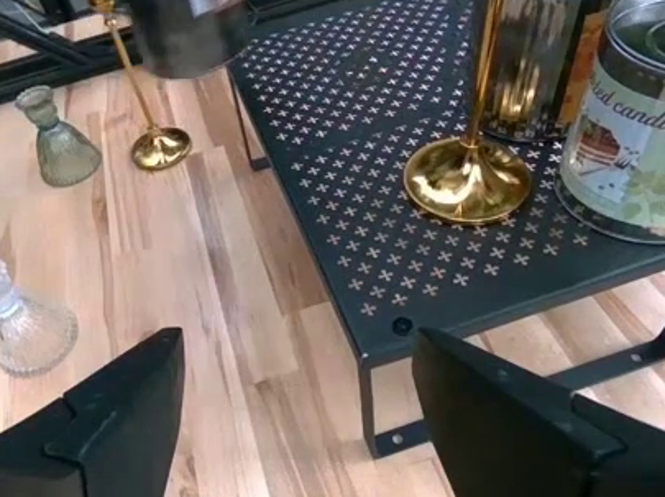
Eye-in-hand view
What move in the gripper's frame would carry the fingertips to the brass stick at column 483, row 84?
Right: 3.8 in, up: 1.8 in, forward: 6.8 in.
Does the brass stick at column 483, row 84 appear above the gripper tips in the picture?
Yes.
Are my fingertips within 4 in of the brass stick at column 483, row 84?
No.
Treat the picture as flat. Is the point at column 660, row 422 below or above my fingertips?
Below.
